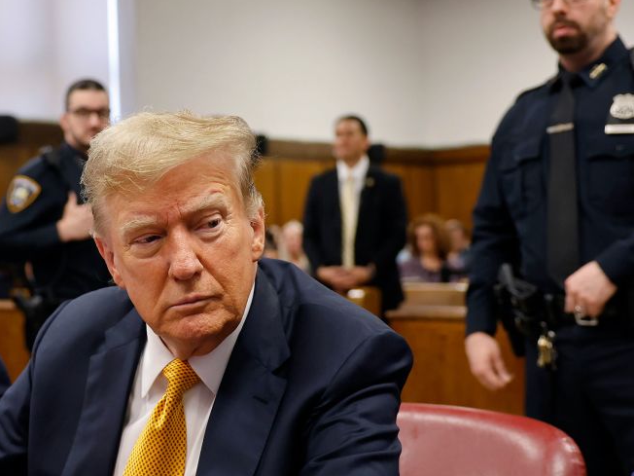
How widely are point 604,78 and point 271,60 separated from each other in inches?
336

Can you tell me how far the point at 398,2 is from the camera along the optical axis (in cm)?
1305

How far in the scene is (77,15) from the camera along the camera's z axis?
942 cm

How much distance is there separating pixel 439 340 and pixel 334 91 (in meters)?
7.71

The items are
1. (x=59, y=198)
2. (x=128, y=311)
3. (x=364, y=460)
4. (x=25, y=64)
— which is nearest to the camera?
(x=364, y=460)

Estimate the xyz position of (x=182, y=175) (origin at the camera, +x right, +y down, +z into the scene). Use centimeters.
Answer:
(-17, -8, 142)

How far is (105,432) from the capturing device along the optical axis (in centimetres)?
150

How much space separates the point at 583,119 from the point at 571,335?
57cm

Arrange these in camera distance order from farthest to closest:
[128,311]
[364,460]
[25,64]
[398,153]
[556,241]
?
[398,153]
[25,64]
[556,241]
[128,311]
[364,460]

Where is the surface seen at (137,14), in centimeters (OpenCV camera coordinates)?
(-162, -202, 987)

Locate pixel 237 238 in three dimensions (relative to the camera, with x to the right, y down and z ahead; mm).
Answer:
(-106, 1, 1473)

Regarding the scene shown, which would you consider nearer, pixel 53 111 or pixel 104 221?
pixel 104 221

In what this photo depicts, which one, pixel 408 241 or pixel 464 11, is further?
pixel 464 11

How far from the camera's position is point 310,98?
11.8 metres

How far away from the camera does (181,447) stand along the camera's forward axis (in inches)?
57.3

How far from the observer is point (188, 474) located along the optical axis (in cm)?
144

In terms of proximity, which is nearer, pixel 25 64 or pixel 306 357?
pixel 306 357

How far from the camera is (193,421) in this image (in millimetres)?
1485

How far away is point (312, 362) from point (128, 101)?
28.6ft

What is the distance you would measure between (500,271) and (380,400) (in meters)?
1.78

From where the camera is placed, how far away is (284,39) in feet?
37.7

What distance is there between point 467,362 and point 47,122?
5642mm

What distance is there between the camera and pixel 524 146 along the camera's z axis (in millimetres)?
3077
